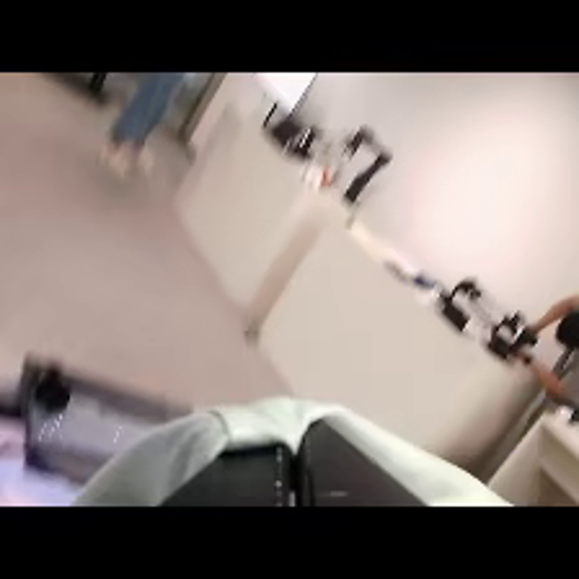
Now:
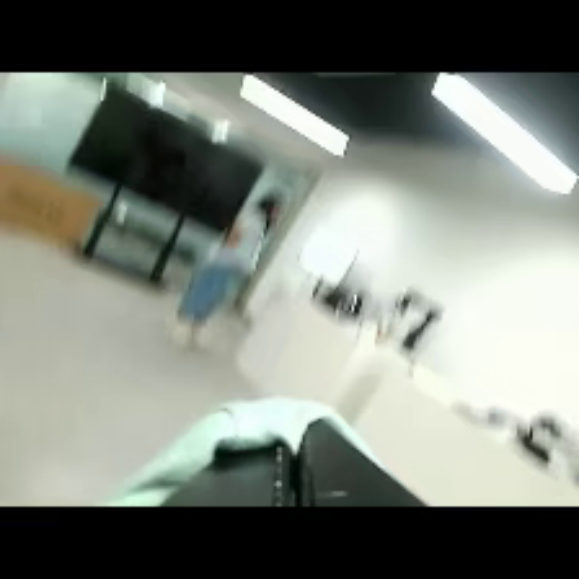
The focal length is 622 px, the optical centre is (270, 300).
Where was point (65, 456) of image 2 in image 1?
out of view
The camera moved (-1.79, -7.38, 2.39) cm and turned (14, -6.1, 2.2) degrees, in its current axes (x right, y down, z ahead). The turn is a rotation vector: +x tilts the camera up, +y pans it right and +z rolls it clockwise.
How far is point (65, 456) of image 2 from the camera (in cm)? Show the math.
Match in image 1: out of view, so can't triangulate
Estimated depth ≈ 127.4 cm
